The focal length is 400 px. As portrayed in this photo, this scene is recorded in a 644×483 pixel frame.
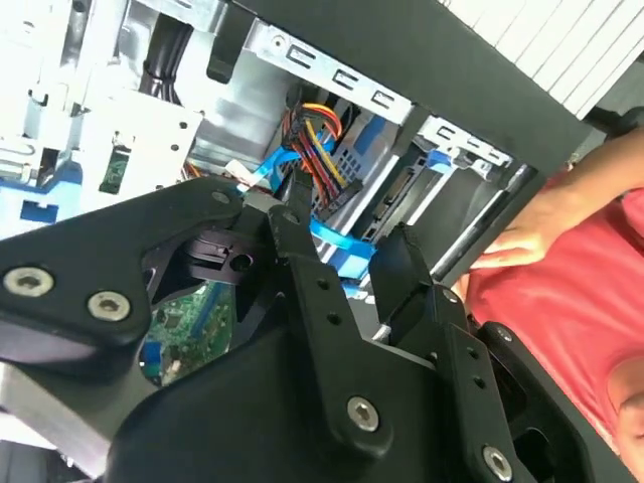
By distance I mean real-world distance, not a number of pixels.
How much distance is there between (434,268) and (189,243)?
0.744 feet

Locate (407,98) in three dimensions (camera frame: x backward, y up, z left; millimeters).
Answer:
(-179, 64, -39)

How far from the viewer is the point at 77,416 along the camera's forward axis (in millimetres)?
57

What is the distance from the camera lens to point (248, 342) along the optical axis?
75 millimetres

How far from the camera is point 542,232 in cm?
52.3

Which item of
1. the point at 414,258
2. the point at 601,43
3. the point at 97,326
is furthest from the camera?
the point at 601,43

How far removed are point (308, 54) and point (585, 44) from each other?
43.5 centimetres

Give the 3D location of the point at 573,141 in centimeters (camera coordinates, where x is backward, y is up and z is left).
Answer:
(-24.3, 6.1, -15.6)

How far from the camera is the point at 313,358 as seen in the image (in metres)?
0.068

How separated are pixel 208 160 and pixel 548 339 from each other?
66.7 cm

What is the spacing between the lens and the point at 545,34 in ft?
1.325

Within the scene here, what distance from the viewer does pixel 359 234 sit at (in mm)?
259

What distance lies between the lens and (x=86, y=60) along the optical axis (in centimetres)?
13.1

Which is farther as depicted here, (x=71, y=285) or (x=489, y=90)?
(x=489, y=90)

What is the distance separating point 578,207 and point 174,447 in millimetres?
656

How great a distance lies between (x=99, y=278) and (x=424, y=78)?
0.514 ft

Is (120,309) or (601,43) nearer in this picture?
(120,309)

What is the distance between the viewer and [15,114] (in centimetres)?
13.1

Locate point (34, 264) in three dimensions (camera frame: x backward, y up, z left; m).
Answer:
(-0.063, -0.004, 0.045)

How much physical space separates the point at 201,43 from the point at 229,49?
0.178m

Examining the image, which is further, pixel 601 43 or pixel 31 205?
pixel 601 43

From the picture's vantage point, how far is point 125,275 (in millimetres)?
70

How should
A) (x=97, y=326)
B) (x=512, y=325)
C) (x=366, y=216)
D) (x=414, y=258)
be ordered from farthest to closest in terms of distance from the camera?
(x=512, y=325) > (x=366, y=216) > (x=414, y=258) > (x=97, y=326)
